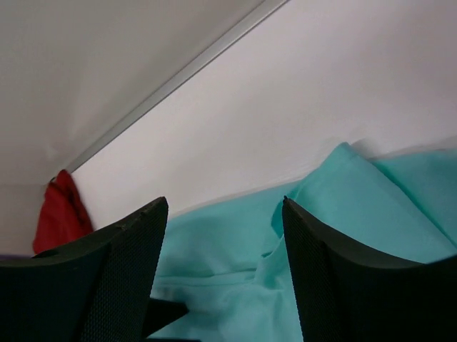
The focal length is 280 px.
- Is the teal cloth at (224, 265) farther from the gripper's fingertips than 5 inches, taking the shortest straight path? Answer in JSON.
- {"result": true}
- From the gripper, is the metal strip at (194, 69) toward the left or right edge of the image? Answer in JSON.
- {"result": "left"}
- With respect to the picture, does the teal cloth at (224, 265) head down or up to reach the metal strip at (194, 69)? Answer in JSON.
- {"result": "up"}
